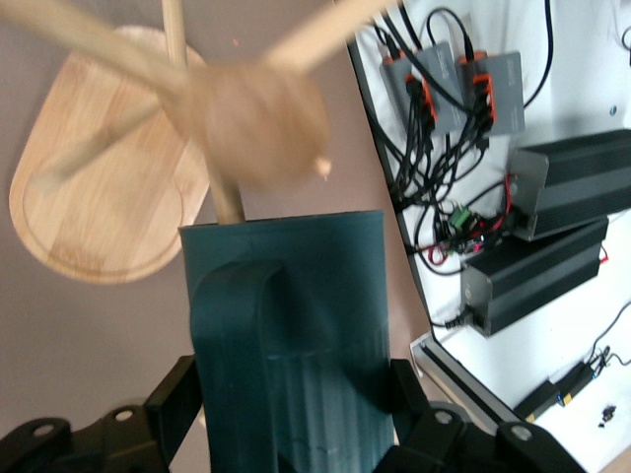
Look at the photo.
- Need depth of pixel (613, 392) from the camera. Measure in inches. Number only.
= 41.7
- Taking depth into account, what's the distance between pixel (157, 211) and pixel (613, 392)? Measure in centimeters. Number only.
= 128.5
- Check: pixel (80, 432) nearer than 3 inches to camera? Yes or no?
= No.
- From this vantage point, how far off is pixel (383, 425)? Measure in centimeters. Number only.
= 13.7
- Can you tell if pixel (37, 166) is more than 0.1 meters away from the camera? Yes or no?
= Yes.
